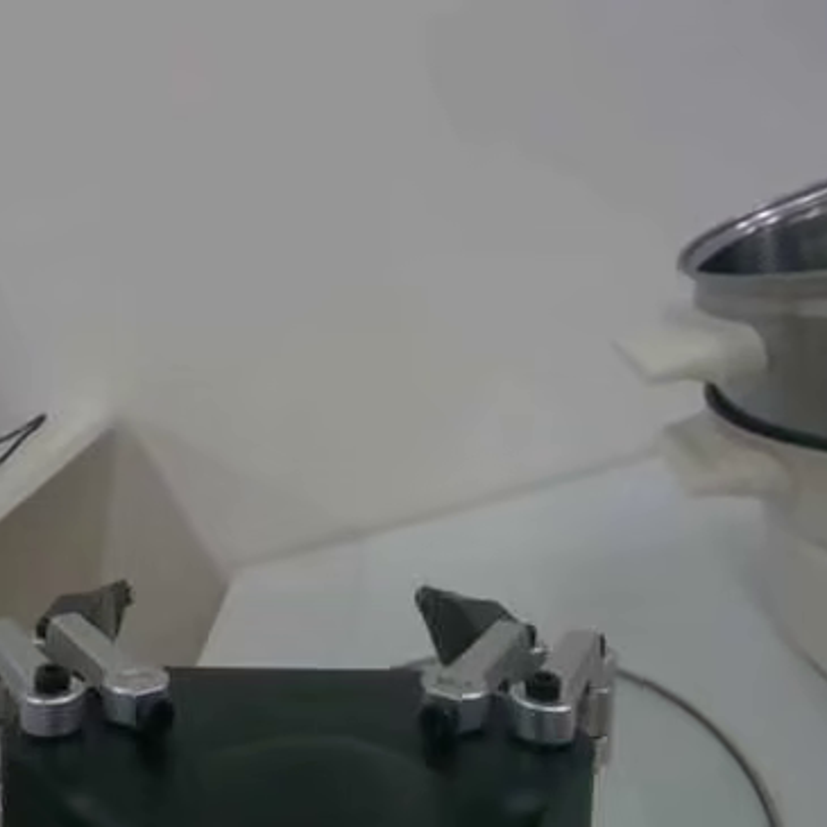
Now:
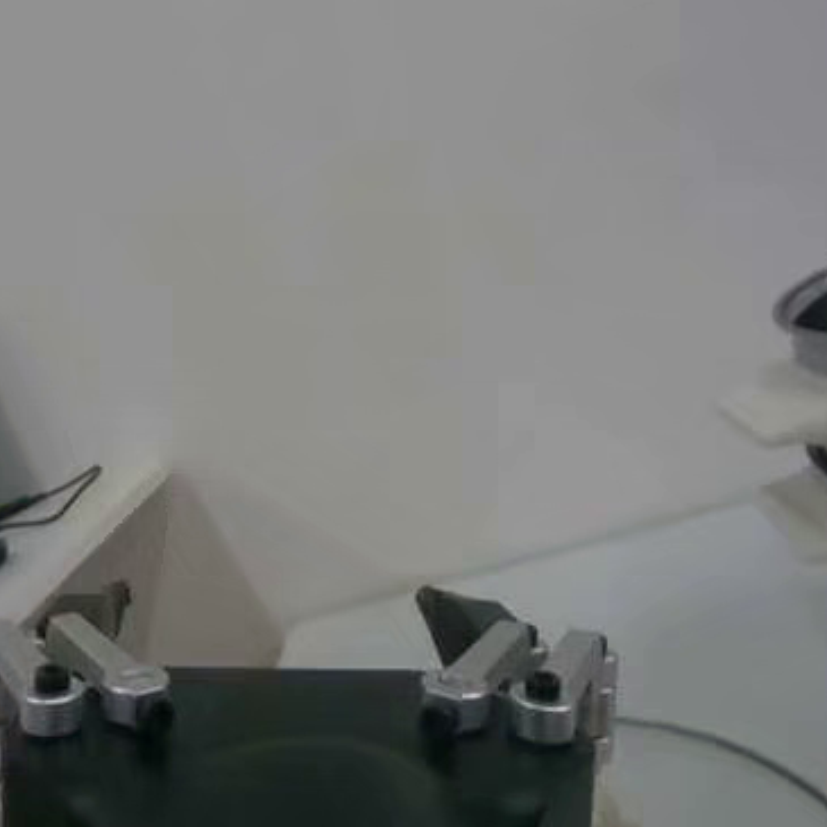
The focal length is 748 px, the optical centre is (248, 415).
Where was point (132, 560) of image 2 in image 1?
[75, 506]
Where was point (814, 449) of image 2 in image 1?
[710, 389]
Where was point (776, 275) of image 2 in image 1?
[703, 230]
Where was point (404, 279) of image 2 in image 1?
[346, 230]
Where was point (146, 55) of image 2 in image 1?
out of view
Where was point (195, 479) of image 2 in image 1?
[139, 430]
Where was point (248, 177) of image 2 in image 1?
[191, 124]
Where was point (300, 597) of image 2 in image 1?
[243, 544]
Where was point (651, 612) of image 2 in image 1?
[570, 554]
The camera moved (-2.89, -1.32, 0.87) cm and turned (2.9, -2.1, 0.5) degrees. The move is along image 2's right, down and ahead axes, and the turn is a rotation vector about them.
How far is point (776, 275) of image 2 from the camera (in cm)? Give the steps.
Same point in image 1: (703, 230)
Lens distortion: small
With the camera's turn undone = (703, 230) rotated by (-2.9, 2.1, -0.5) degrees = (734, 262)
Parallax in x = 734 - 776 = -42 px
Pixels from centre = 734 - 248 = 486 px
Depth = (focal length * move right - pixels from centre * move ahead) / parallax = (748 * (-2.89) - 486 * 0.87) / (-42) = (-2161.72 - 422.82) / (-42) = -2584.54 / (-42) = 61.5 cm
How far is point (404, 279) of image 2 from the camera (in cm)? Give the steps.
Same point in image 1: (346, 230)
Lens distortion: small
With the camera's turn undone = (346, 230) rotated by (-2.9, 2.1, -0.5) degrees = (371, 268)
Parallax in x = 371 - 404 = -33 px
Pixels from centre = 371 - 248 = 123 px
Depth = (focal length * move right - pixels from centre * move ahead) / parallax = (748 * (-2.89) - 123 * 0.87) / (-33) = (-2161.72 - 107.01) / (-33) = -2268.73 / (-33) = 68.7 cm
